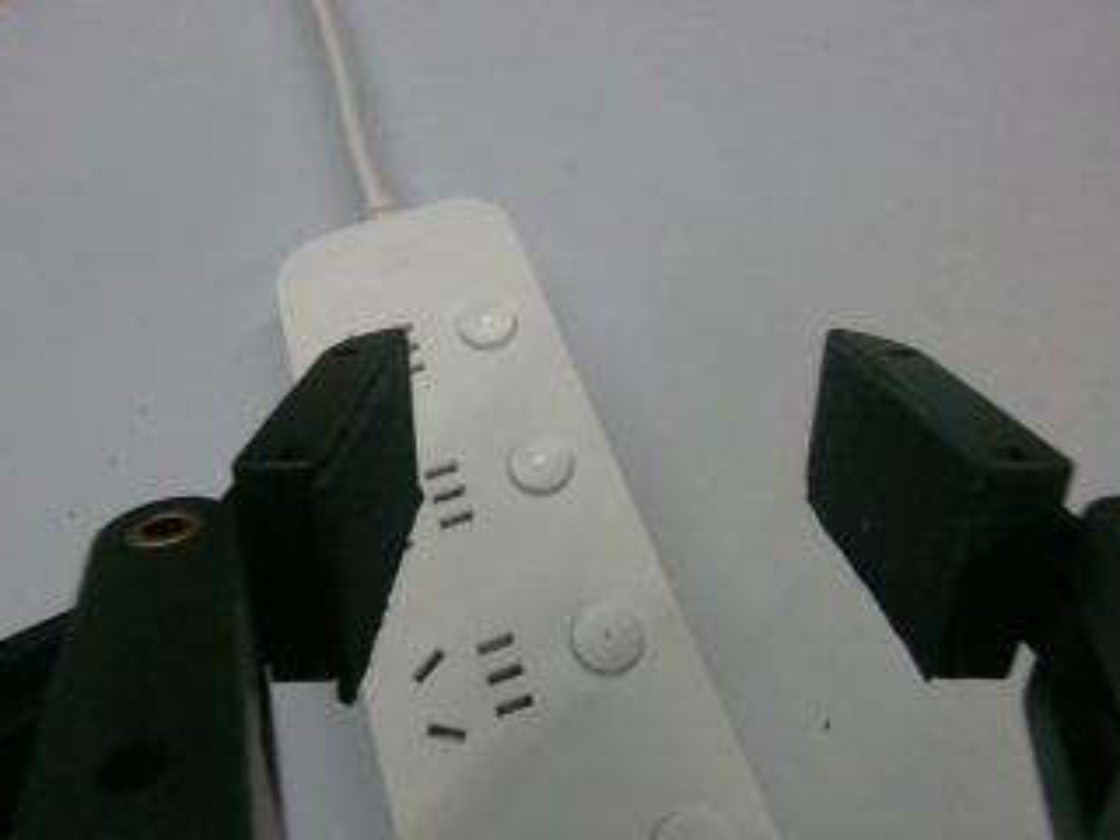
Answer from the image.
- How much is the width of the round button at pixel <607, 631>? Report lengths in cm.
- The span of the round button at pixel <607, 631> from edge to edge is 1.4 centimeters.
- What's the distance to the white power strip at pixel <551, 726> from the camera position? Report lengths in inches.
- The camera sees the white power strip at pixel <551, 726> at a depth of 5.9 inches.
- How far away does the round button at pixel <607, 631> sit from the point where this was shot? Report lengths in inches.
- In this image, the depth of the round button at pixel <607, 631> is roughly 6.2 inches.
